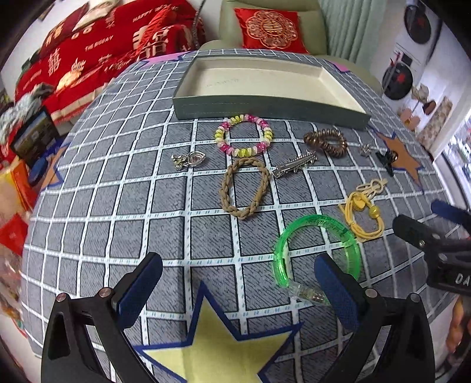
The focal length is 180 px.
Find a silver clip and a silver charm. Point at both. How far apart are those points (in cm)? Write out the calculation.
Silver clip: at (294, 165), depth ~ 18.2 cm
Silver charm: at (188, 161), depth ~ 18.3 cm
Offset in the image plane ~ 11.1 cm
Depth offset = 18.3 - 18.2 = 0.1 cm
Distance = sqrt(offset in the image plane**2 + depth offset**2) = sqrt(11.1**2 + 0.1**2) = 11.1 cm
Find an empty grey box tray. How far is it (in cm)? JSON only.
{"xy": [265, 110], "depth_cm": 21.3}
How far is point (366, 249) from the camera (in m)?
0.142
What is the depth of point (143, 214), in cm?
15.4
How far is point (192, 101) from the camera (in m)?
0.195
